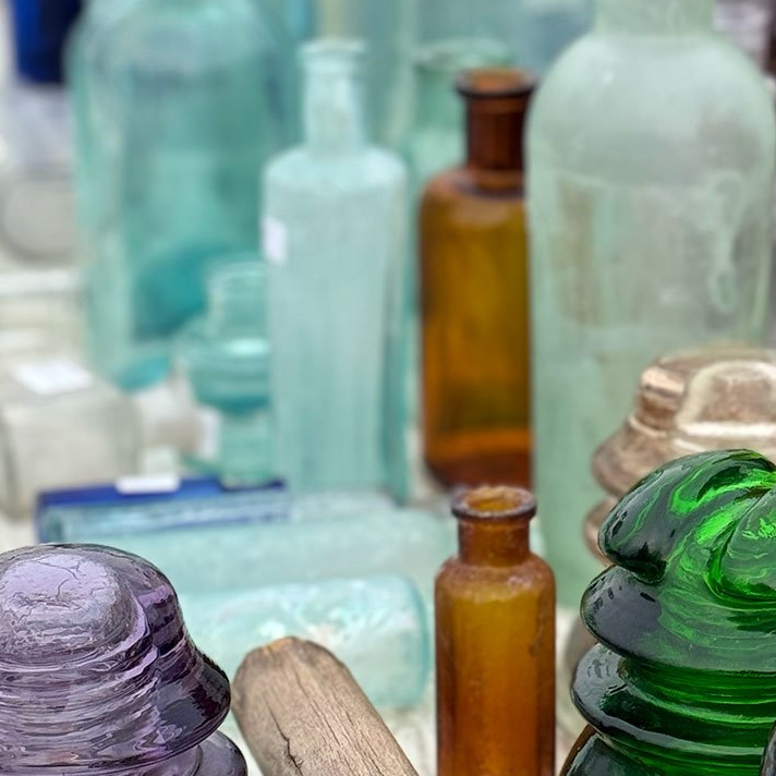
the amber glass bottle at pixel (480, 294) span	0.113m.
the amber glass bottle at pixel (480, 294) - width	0.028m.
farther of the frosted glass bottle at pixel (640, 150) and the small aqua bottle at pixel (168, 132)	The small aqua bottle.
